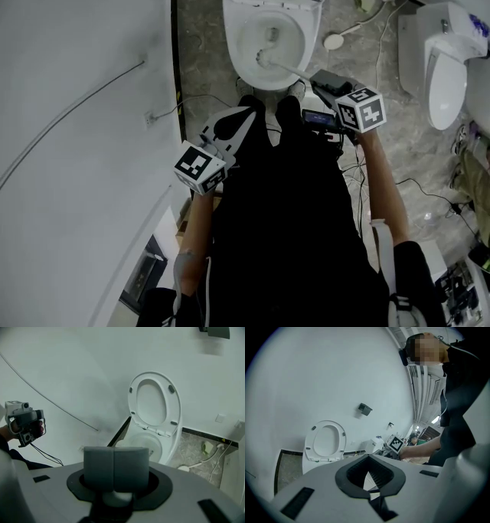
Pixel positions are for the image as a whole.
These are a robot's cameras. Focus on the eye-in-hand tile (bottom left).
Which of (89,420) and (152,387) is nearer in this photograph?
(152,387)

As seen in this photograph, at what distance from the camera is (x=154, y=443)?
0.574 metres

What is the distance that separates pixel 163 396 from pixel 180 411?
0.405 ft

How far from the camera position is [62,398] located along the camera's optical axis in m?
0.563

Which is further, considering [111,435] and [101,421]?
[111,435]

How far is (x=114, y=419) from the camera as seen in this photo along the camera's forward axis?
3.629ft

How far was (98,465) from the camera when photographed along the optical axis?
0.200ft

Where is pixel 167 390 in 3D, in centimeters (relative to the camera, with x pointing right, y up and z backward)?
(21.8, 16.4, -28.7)

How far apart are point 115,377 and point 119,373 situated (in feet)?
0.280

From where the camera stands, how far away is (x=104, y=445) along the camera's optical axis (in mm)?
1063

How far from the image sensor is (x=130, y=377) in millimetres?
665

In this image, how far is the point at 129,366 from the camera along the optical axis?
559mm

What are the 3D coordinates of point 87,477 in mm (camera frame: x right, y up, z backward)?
(-36, -54, -59)

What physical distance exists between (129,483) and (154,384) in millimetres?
425

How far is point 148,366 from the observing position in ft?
1.558

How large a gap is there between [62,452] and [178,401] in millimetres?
1127

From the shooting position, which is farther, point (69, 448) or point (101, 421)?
point (101, 421)
